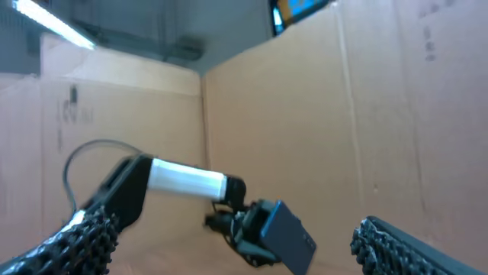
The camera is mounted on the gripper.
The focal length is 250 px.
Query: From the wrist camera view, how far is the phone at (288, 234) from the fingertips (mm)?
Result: The phone at (288, 234) is 375 mm away.
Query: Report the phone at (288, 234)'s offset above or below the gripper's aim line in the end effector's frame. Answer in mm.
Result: It's 266 mm down.
